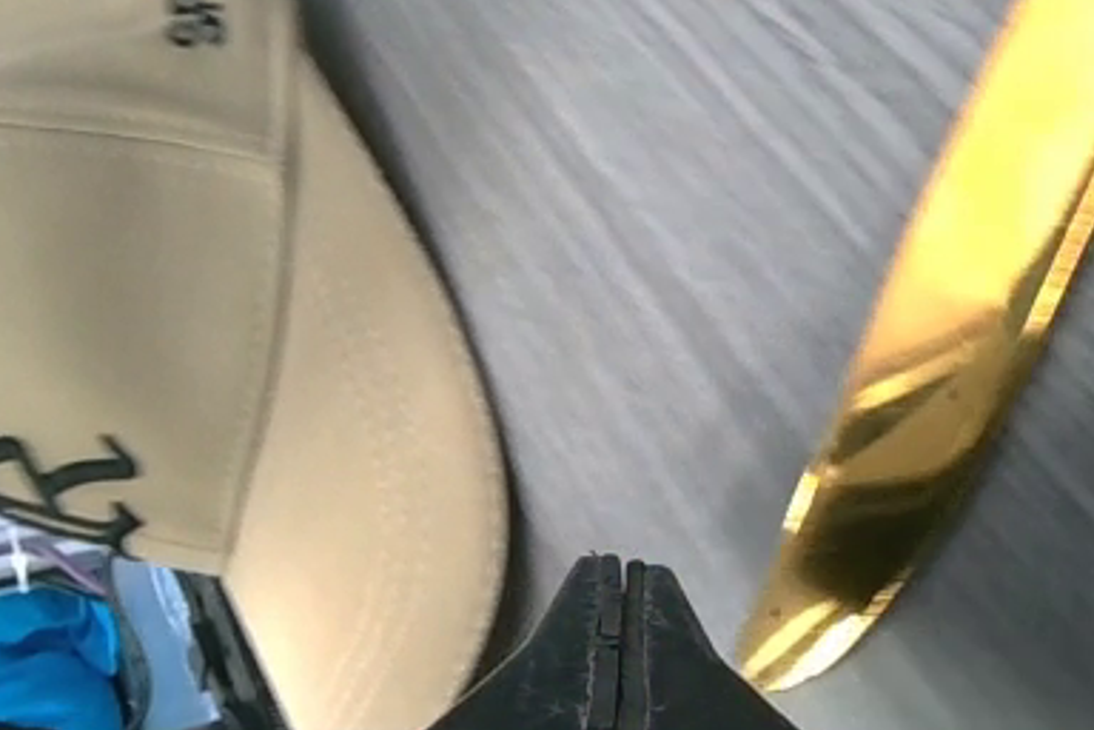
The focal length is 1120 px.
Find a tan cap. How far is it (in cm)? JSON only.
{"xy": [78, 252], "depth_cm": 22.8}
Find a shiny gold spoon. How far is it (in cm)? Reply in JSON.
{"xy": [1078, 67], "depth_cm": 9.9}
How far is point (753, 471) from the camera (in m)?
0.153
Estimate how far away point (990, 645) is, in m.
0.124
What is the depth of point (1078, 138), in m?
0.101
